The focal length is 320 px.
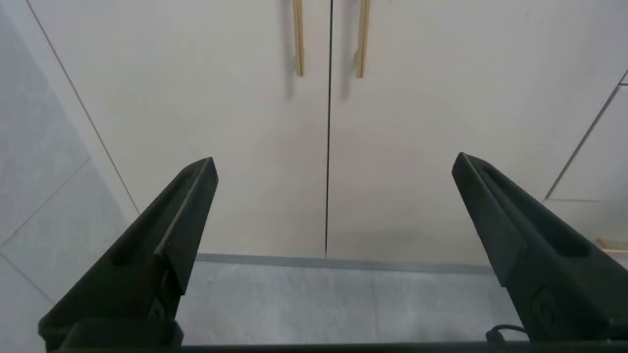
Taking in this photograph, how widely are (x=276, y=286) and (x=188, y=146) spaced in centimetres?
42.6

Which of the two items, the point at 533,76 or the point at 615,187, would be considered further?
the point at 615,187

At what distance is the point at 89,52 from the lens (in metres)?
0.445

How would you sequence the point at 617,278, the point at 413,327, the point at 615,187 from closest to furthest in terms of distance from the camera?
the point at 617,278
the point at 615,187
the point at 413,327

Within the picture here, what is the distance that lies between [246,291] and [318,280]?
0.592 feet

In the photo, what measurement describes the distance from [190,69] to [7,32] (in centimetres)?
24.0

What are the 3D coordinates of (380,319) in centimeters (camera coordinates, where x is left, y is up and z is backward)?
(-15.8, -32.4, -74.2)

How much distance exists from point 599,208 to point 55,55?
967 millimetres

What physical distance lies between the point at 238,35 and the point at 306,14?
0.313 ft

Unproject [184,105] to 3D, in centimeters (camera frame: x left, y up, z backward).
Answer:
(20.0, 11.9, -49.4)

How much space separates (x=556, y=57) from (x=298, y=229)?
1.708 feet

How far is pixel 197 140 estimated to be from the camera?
0.537m

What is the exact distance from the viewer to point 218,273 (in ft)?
2.697

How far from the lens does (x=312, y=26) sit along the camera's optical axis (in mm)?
410

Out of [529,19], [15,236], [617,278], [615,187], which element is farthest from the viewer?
[615,187]

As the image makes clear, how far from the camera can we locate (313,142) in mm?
531

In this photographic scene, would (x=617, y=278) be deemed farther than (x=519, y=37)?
No

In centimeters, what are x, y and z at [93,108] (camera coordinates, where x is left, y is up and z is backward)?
(35.3, 11.8, -50.4)

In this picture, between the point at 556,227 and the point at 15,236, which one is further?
the point at 15,236

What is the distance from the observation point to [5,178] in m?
0.429

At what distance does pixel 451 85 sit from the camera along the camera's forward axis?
0.456 meters

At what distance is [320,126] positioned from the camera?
50.9 centimetres

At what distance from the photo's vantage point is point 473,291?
783 mm
